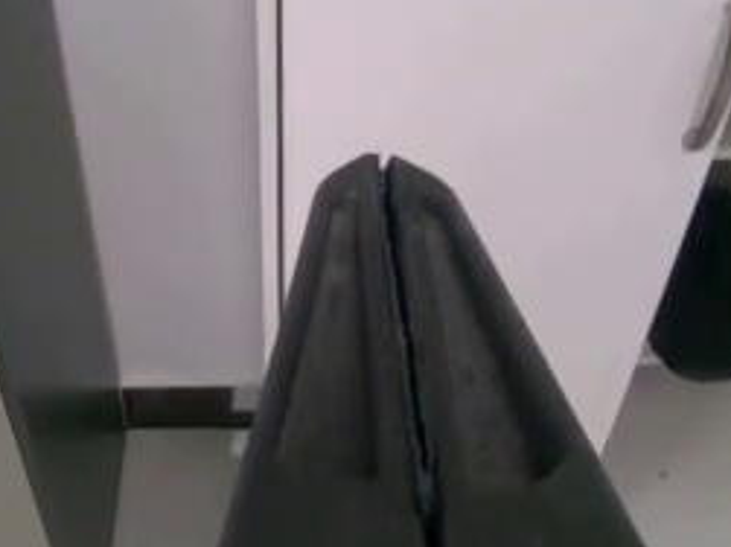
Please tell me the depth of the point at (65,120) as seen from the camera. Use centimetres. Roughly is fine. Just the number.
71

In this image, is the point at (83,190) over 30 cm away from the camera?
Yes

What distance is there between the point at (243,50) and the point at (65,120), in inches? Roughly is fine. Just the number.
6

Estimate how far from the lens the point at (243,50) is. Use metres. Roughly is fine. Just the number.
0.72

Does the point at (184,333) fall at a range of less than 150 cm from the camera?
Yes

